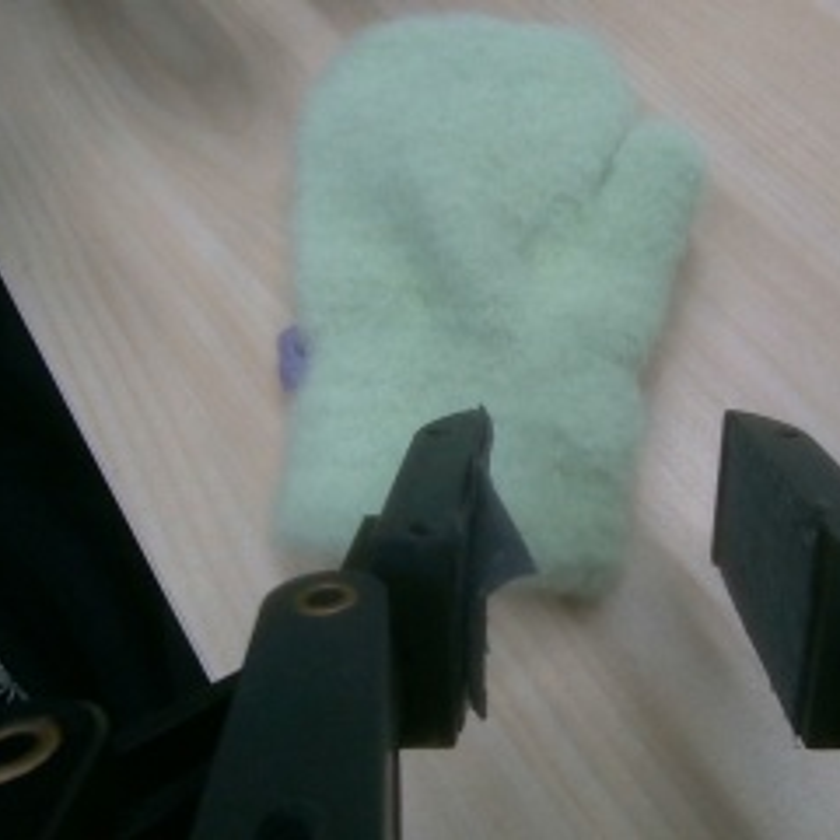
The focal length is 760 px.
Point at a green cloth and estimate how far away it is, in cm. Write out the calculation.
Location: (491, 215)
Endpoints: (294, 273), (662, 323)
Size in pixels = sqrt((662 - 294)^2 + (323 - 273)^2) = 371 px
True size: about 6.4 cm
Depth = focal length * true size / size in pixels = 760 * 6.4 / 371 = 13.1 cm
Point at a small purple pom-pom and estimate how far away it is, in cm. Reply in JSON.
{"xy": [292, 341], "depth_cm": 13.6}
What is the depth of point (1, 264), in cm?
17.3
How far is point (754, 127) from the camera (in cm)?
16.9
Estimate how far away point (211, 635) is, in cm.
13.5
